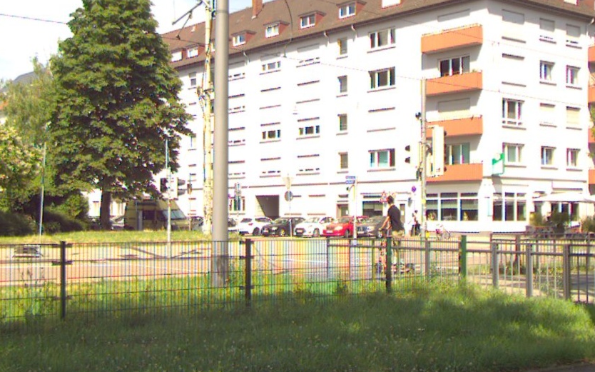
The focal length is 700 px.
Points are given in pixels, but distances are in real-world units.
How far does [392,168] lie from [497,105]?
8240 mm

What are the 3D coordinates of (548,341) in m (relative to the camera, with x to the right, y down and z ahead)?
(2.46, 1.48, 7.28)

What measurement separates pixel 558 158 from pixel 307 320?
1897 inches

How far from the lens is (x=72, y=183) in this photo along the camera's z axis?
4146 centimetres

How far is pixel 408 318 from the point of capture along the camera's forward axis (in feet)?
28.1

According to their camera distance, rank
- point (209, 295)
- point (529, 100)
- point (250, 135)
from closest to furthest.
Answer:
point (209, 295)
point (529, 100)
point (250, 135)

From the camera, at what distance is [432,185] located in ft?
165

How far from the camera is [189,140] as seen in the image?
6766 cm

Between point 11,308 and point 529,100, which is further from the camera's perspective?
point 529,100

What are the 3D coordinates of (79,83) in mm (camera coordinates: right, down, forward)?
(-13606, -6127, 42678)

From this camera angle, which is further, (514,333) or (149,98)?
(149,98)

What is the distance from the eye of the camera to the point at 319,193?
186 ft

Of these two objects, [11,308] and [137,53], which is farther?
[137,53]

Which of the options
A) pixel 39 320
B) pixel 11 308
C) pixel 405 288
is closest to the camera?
pixel 39 320

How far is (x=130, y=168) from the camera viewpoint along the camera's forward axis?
42.8 metres

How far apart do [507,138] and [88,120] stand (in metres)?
28.0

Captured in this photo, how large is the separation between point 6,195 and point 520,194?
3390 centimetres

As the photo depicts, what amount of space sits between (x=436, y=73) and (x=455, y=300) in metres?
40.8

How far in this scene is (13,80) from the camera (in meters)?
54.6

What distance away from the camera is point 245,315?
28.8ft

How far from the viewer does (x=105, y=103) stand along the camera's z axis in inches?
1627

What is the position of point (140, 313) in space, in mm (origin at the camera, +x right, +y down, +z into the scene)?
(-2000, 1557, 8745)

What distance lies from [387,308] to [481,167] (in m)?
39.9
